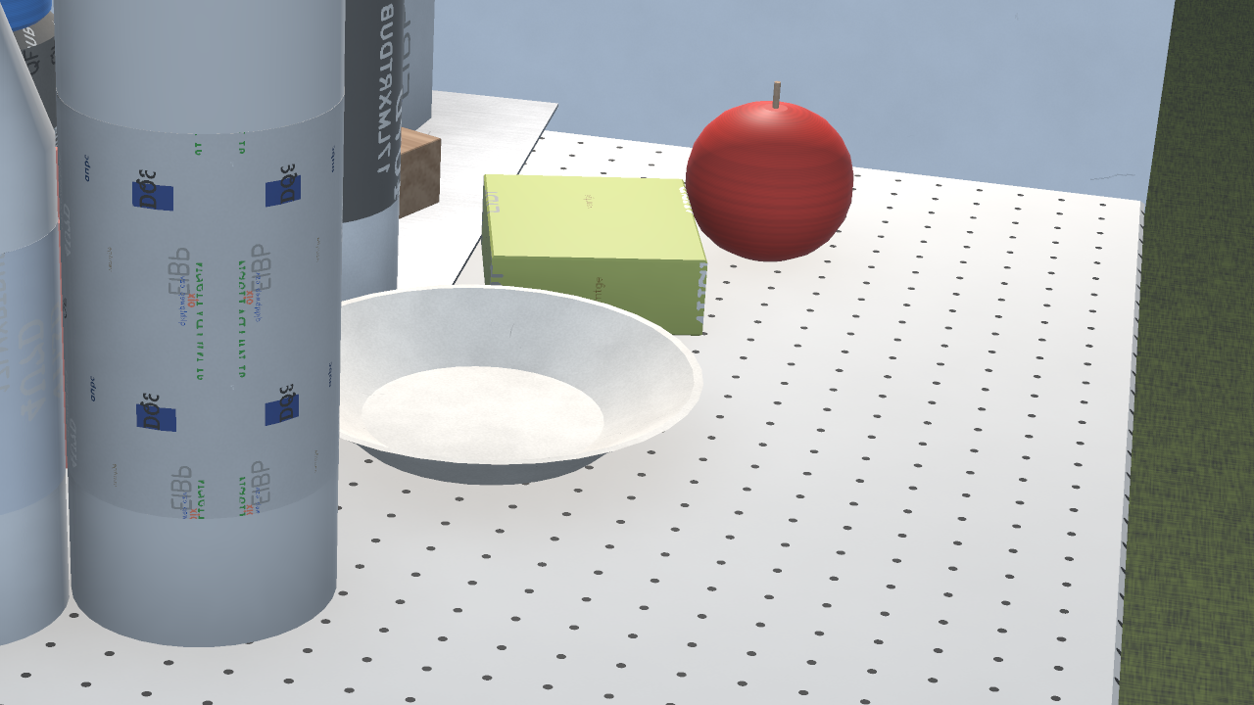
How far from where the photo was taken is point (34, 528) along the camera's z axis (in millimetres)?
730

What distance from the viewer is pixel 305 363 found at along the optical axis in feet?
2.370

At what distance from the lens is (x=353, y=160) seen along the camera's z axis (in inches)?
36.24

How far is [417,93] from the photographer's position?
1.135 metres

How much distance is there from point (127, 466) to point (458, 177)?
0.390 m

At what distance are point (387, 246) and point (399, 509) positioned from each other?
0.154 m

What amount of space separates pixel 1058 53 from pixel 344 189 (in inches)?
24.20

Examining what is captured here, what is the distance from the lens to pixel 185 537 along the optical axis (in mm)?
726

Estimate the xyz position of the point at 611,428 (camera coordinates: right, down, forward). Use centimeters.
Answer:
(-0.5, 2.5, 86.7)

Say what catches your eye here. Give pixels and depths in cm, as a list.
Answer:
- box (599,243): 95.8 cm

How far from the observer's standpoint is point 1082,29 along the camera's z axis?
4.673 ft

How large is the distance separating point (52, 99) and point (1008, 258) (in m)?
0.374

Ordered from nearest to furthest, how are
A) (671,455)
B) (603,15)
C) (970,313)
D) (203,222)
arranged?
(203,222) < (671,455) < (970,313) < (603,15)

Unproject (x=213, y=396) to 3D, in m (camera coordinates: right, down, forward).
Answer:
(-0.110, 0.012, 0.710)

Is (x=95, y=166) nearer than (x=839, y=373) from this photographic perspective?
Yes

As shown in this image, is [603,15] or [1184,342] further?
[1184,342]

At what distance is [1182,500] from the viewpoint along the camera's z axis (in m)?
2.690

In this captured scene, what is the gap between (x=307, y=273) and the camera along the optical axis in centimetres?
71.2
